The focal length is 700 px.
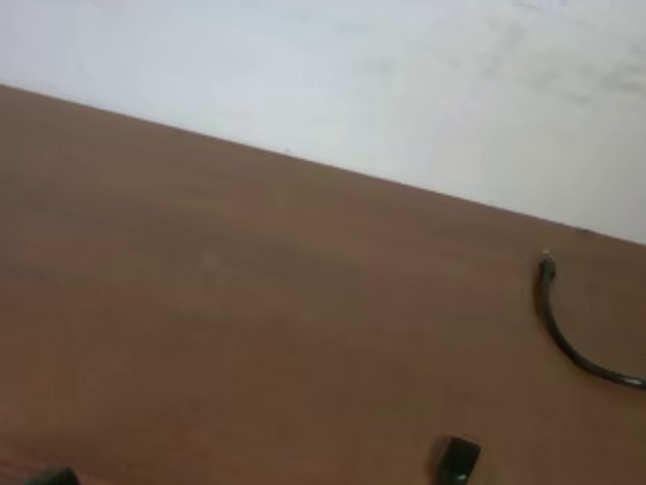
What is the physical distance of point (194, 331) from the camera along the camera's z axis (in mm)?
405

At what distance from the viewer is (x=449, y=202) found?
2.007ft

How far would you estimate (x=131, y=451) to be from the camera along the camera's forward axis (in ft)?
1.066

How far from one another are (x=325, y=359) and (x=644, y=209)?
353 mm

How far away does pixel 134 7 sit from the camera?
626 millimetres

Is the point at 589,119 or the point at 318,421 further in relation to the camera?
the point at 589,119

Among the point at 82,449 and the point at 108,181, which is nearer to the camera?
the point at 82,449

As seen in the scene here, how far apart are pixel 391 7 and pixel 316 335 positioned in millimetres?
296

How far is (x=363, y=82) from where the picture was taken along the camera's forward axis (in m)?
0.602

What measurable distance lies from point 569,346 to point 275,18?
1.187 feet

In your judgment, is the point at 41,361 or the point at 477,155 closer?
the point at 41,361

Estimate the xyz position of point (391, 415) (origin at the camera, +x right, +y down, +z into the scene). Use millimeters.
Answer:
(37, 91, 365)

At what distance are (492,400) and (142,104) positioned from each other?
0.435 m

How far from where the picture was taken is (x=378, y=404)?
370mm

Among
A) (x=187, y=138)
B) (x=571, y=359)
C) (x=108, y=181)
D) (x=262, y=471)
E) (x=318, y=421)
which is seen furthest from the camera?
(x=187, y=138)

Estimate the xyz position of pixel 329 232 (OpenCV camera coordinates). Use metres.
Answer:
(0.007, -0.007, 0.531)

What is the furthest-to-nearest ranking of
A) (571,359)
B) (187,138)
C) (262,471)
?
(187,138), (571,359), (262,471)

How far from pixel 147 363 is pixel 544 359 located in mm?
234

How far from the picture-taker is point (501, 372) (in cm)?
40.8

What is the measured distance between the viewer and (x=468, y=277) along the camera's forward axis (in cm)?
50.2

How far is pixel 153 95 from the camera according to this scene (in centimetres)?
65.8

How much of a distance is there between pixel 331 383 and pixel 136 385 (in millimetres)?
99

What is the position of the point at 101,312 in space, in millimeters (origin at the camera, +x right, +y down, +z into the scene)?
(-121, 39, 411)
